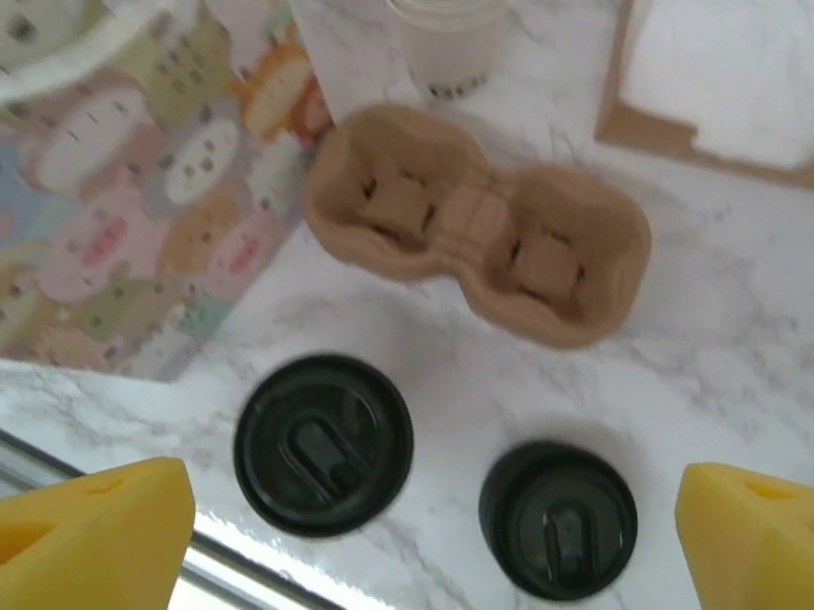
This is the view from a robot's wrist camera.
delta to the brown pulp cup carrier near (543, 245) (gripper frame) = Right 72 millimetres, down 76 millimetres, forward 278 millimetres.
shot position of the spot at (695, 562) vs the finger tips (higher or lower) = Lower.
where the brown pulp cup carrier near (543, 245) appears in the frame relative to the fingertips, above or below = Above.
